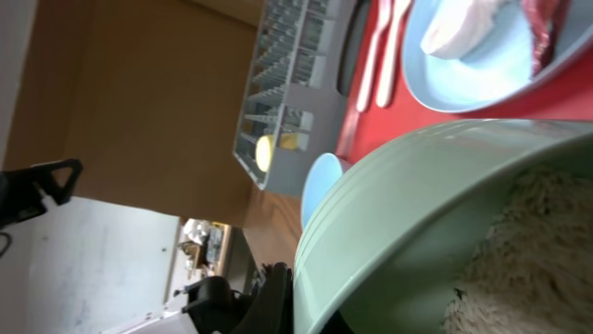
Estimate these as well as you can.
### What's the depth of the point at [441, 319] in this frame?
Approx. 0.12m

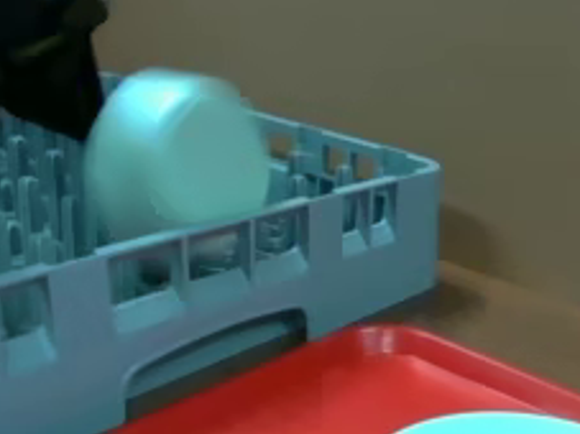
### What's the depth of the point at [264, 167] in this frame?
Approx. 0.55m

